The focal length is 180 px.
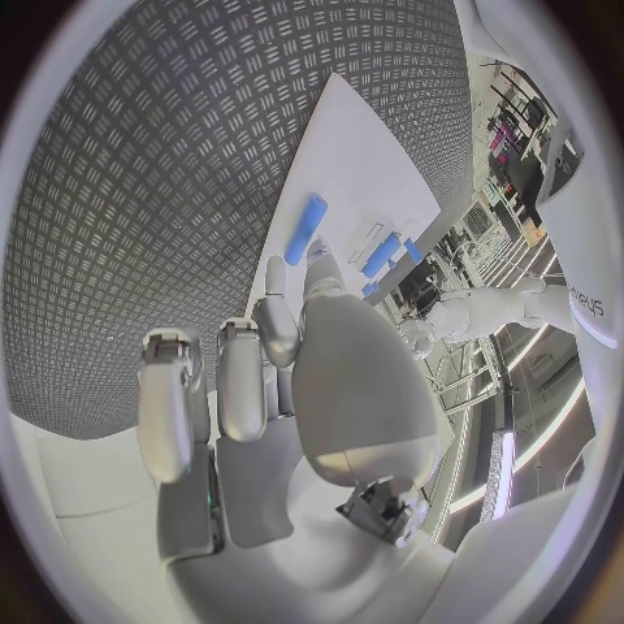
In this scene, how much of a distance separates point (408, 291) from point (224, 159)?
1.99 metres

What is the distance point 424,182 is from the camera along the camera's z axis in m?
0.18

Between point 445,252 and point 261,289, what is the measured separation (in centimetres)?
91.7

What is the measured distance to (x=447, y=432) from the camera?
93.2 centimetres

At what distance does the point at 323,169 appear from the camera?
4.23 inches

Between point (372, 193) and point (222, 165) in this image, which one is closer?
point (222, 165)

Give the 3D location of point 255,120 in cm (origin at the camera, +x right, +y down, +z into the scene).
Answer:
(-2.5, -7.7, 6.6)

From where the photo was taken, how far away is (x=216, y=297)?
0.15m

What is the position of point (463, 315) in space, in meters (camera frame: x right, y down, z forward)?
(0.415, 0.008, 0.349)

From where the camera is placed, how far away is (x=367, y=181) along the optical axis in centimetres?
13.6

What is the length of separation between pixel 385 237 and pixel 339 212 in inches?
3.44

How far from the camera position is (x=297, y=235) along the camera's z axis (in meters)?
0.13

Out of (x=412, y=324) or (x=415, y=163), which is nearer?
(x=415, y=163)

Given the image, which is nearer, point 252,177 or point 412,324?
point 252,177

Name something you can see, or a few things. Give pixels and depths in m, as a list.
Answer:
- peg (307, 230): 0.123 m

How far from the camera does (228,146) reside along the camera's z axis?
0.226ft

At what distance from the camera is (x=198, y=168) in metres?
0.07

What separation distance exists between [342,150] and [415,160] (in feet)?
0.37
